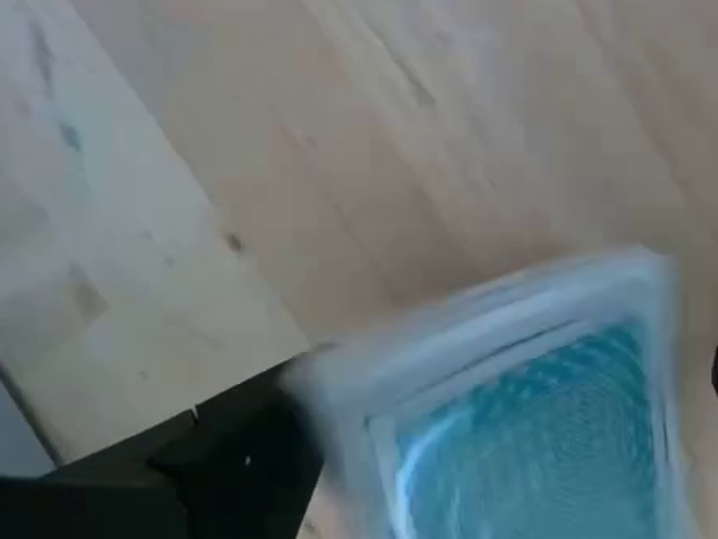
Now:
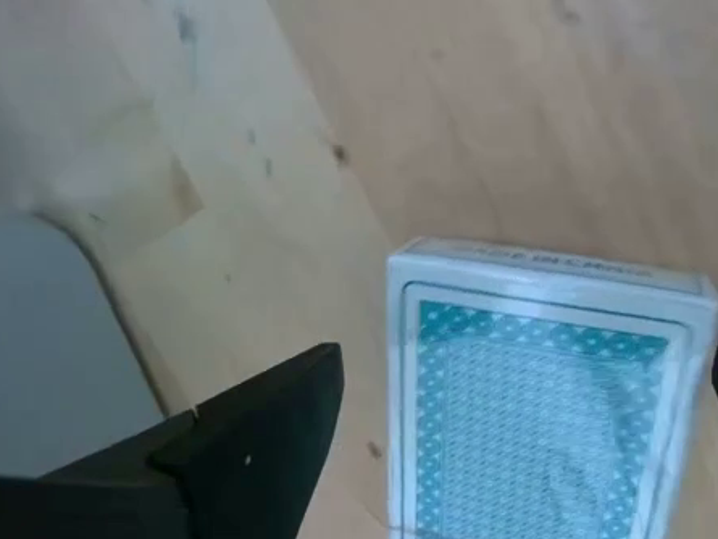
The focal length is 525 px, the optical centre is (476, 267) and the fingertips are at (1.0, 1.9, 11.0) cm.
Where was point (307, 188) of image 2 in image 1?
[207, 279]
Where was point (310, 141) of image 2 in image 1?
[207, 235]
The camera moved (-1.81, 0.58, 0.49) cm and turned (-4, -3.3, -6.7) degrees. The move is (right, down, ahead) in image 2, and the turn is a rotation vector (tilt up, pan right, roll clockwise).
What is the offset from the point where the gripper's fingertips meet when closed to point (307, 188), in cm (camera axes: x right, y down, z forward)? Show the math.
Same point in image 1: (207, 279)
Lens distortion: small
Without the rotation = (207, 279) rotated by (4, 3.3, 6.7) degrees = (246, 214)
Shift in x = 246 − 307 = -61 px
Pixels from centre = 246 − 476 = -230 px
Depth = (focal length × move right − pixels from centre × move ahead) / shift = (525 × (-1.81) − (-230) × 0.49) / (-61) = (-950.25 − (-112.7)) / (-61) = -837.55 / (-61) = 13.7 cm
Right of the camera = (x − centre x) × depth / focal length = (307 − 476) × 13.7 / 525 = -4.4 cm
Down from the camera = (y − centre y) × depth / focal length = (188 − 267) × 13.7 / 525 = -2.1 cm
Offset = (right, down, depth) − fingertips = (-4.4, -2.1, 13.7) − (1.0, 1.9, 11.0) = (-5.4, -4.0, 2.7) cm
Between the fingers? no
